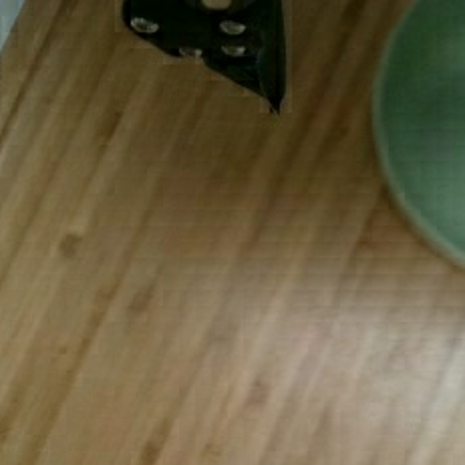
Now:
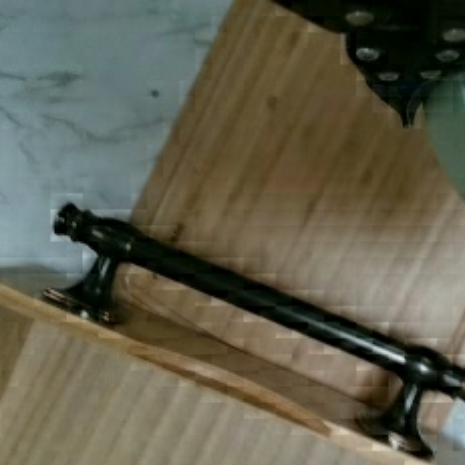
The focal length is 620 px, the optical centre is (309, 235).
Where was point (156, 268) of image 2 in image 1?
out of view
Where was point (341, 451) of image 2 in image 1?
out of view
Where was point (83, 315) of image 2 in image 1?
out of view
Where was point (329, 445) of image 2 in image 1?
out of view
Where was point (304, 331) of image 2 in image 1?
out of view
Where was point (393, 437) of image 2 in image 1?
out of view
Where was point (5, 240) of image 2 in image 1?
out of view
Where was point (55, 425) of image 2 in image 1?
out of view
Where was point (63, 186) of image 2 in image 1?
out of view
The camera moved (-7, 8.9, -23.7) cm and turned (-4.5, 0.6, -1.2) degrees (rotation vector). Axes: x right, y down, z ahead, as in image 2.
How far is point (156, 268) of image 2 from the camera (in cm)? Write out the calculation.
Match in image 1: out of view, so can't triangulate
Depth ≈ 42.3 cm
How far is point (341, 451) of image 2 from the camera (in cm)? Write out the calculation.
Match in image 1: out of view, so can't triangulate
Depth ≈ 47.9 cm
